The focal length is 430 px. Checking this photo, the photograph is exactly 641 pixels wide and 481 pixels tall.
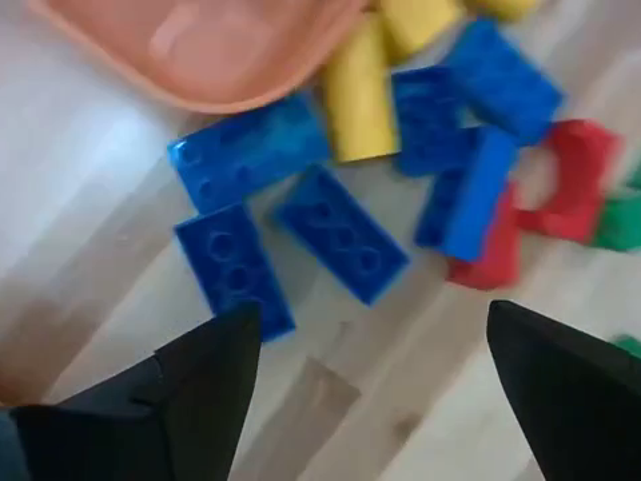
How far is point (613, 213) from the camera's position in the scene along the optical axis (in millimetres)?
230

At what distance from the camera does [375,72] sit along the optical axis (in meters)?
0.181

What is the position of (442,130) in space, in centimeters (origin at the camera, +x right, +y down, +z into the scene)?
(5.7, -5.1, 20.1)

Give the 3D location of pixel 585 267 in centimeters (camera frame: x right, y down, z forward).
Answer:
(16.7, 1.7, 26.6)

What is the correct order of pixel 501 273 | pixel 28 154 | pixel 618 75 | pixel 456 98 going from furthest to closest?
pixel 618 75, pixel 501 273, pixel 456 98, pixel 28 154

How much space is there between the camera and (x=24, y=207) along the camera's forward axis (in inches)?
7.06

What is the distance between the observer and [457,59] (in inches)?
7.85

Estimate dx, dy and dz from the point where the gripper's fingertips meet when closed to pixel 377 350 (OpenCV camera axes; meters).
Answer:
(0.018, 0.040, 0.126)

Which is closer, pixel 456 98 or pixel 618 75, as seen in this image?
pixel 456 98

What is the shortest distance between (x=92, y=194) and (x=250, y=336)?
0.129 metres

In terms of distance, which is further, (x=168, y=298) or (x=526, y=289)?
(x=526, y=289)

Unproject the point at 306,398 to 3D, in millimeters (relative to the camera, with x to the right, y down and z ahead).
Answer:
(-7, 84, 228)

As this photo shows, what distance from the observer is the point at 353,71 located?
180mm

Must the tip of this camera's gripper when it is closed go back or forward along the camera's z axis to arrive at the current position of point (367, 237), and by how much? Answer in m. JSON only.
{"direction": "forward", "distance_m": 0.092}

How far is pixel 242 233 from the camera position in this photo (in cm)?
18.5

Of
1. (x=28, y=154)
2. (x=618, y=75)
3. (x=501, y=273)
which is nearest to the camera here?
(x=28, y=154)

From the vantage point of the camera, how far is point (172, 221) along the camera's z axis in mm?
196

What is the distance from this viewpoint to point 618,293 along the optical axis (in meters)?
0.277

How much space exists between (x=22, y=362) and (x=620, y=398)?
21.6 centimetres

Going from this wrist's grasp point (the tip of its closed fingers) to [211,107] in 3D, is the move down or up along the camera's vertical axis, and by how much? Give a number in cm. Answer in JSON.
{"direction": "up", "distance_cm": 5.7}

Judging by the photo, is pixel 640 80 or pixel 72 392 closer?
pixel 72 392

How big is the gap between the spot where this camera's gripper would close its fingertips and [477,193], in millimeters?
117

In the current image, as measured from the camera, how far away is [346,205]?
19.5 centimetres

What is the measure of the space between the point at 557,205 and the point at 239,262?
172 mm

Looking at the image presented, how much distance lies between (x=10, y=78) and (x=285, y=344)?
163 millimetres

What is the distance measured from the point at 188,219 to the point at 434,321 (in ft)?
0.473

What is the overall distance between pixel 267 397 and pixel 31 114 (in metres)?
0.165
